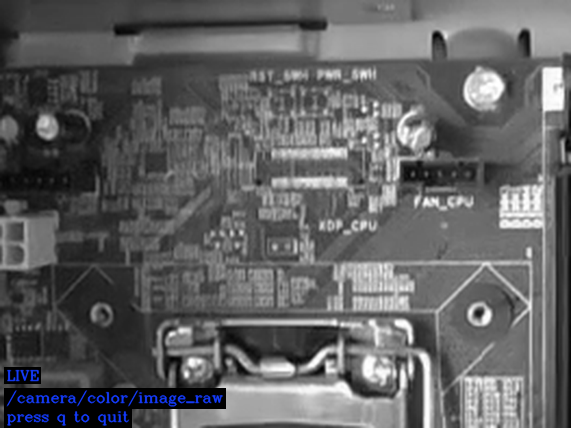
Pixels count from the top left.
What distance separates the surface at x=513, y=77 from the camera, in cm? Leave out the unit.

16.2

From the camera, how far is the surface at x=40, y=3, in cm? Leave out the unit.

15.8

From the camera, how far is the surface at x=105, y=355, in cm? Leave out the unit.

17.7

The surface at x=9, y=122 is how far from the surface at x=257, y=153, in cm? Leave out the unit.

4.6

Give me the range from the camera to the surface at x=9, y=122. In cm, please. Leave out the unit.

16.6

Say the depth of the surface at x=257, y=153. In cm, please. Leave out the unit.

17.1

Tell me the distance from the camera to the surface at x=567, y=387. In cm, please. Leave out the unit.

15.7

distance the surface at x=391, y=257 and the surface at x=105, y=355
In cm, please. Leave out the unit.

6.1

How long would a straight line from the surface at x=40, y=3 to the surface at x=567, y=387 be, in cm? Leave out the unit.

11.9

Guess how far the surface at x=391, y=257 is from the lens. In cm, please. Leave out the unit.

16.7

